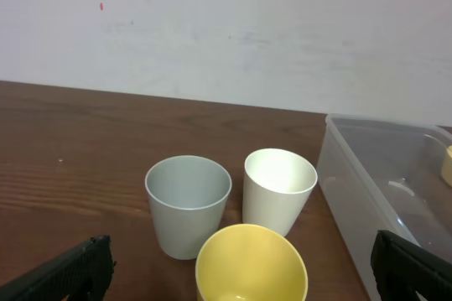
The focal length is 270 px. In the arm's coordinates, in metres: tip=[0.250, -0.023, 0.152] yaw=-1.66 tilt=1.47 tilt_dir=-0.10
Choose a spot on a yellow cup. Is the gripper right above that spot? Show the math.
Yellow cup: pixel (250, 268)
Spot straight below the gripper: below the image
Gap right in the image ~ 0.031 m
Gap up in the image ~ 0.078 m
Image right, in the arm's axes = (cos(yaw), sin(yaw)) = (cos(-1.66), sin(-1.66)) = (-0.089, -0.996)
Image up, in the arm's axes = (-sin(yaw), cos(yaw)) = (0.996, -0.089)
Move = gap right * image right + gap up * image up = 0.031 * (-0.089, -0.996) + 0.078 * (0.996, -0.089) = (0.075, -0.038) m
Goal = tip + move = (0.250, -0.023) + (0.075, -0.038) = (0.325, -0.061) m
Distance to move = sqrt(0.075**2 + (-0.038)**2) = 0.084 m
Lined up (within 0.02 m)? 0.084 >= 0.02, so no
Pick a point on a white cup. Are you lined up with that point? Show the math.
White cup: pixel (280, 176)
Spot straight below the gripper: below the image
Gap right in the image ~ 0.069 m
Gap up in the image ~ 0.195 m
Image right, in the arm's axes = (cos(yaw), sin(yaw)) = (cos(-1.66), sin(-1.66)) = (-0.089, -0.996)
Image up, in the arm's axes = (-sin(yaw), cos(yaw)) = (0.996, -0.089)
Move = gap right * image right + gap up * image up = 0.069 * (-0.089, -0.996) + 0.195 * (0.996, -0.089) = (0.188, -0.086) m
Goal = tip + move = (0.250, -0.023) + (0.188, -0.086) = (0.438, -0.109) m
Distance to move = sqrt(0.188**2 + (-0.086)**2) = 0.207 m
Lined up (within 0.02 m)? 0.207 >= 0.02, so no
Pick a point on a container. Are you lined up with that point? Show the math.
Container: pixel (431, 211)
Spot straight below the gripper: below the image
Gap right in the image ~ 0.302 m
Gap up in the image ~ 0.217 m
Image right, in the arm's axes = (cos(yaw), sin(yaw)) = (cos(-1.66), sin(-1.66)) = (-0.089, -0.996)
Image up, in the arm's axes = (-sin(yaw), cos(yaw)) = (0.996, -0.089)
Move = gap right * image right + gap up * image up = 0.302 * (-0.089, -0.996) + 0.217 * (0.996, -0.089) = (0.189, -0.320) m
Goal = tip + move = (0.250, -0.023) + (0.189, -0.320) = (0.439, -0.343) m
Distance to move = sqrt(0.189**2 + (-0.320)**2) = 0.372 m
Lined up (within 0.02 m)? 0.372 >= 0.02, so no
